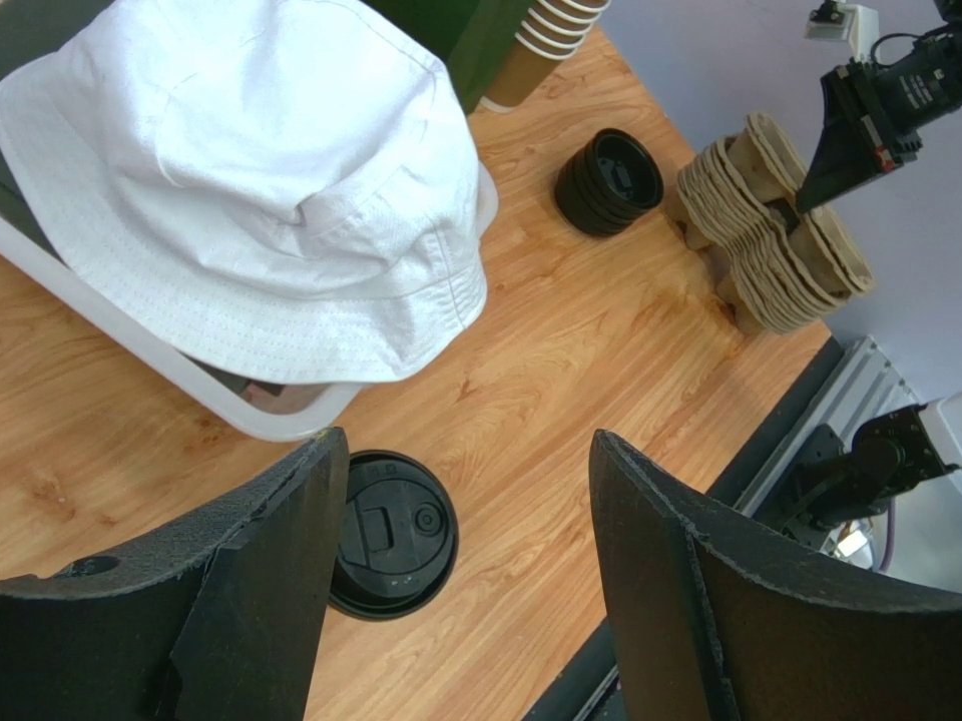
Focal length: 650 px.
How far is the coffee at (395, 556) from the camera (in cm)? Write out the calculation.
True size ≈ 8.3 cm
Endpoints: (386, 619), (411, 458)
Size in the image = √((411 − 386)² + (619 − 458)²) = 163 px
Distance from the camera = focal length × true size / size in the image = 650 × 8.3 / 163 = 33.1 cm
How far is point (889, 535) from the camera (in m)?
0.682
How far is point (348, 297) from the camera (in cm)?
34.7
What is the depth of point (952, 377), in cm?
80.7
